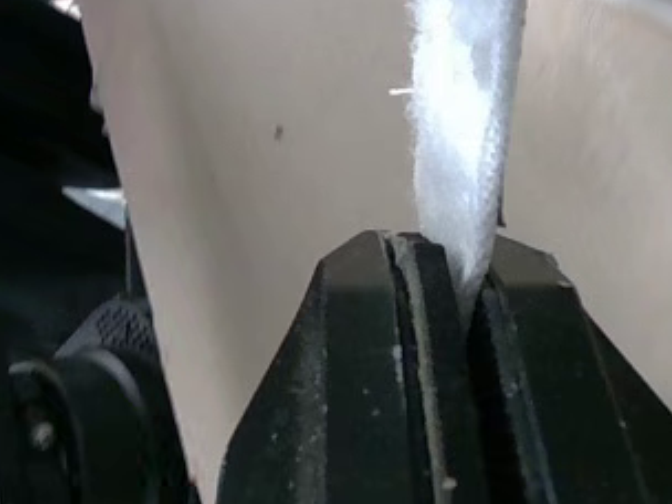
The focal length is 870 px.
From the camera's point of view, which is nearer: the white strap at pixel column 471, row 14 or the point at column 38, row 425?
The white strap at pixel column 471, row 14
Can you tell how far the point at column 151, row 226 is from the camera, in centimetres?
About 18.3 centimetres
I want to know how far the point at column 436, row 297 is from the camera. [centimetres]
About 7.3 centimetres
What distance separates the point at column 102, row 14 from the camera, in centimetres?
About 20.8 centimetres
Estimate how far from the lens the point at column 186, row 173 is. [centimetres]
About 17.6 centimetres
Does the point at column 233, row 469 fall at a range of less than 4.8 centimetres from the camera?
No
